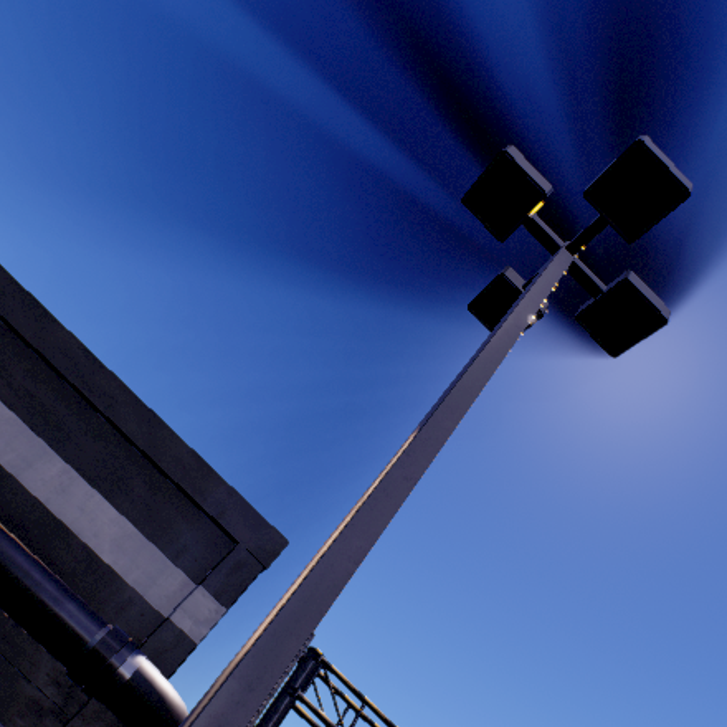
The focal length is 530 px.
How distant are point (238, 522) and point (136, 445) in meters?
3.35

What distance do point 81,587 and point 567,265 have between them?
12.0 meters

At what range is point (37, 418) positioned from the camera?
13181mm

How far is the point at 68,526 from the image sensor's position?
477 inches

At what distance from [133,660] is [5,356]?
8.34 m

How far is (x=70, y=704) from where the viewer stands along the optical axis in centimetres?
1024

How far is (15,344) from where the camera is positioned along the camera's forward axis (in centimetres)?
1399

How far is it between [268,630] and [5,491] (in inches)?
498

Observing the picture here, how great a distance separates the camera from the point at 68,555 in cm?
1178

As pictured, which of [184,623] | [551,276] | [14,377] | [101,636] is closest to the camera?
[551,276]

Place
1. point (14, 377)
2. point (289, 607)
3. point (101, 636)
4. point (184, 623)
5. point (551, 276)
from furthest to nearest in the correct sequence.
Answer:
point (14, 377)
point (184, 623)
point (101, 636)
point (551, 276)
point (289, 607)

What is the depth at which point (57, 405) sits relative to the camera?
13.6 meters

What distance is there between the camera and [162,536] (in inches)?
511

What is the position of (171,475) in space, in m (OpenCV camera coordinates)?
(-5.03, 3.03, 13.72)

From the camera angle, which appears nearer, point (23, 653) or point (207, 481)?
point (23, 653)

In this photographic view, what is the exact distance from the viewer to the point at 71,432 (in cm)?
1340

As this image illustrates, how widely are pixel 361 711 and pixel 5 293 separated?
13.8m

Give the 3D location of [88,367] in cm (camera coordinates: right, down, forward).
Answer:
(-729, 24, 1430)

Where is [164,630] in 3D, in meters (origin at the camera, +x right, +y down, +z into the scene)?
(-4.58, 6.21, 11.63)

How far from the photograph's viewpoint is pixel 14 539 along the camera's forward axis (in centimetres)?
1044

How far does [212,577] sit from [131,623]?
202cm

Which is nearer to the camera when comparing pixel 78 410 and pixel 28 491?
pixel 28 491
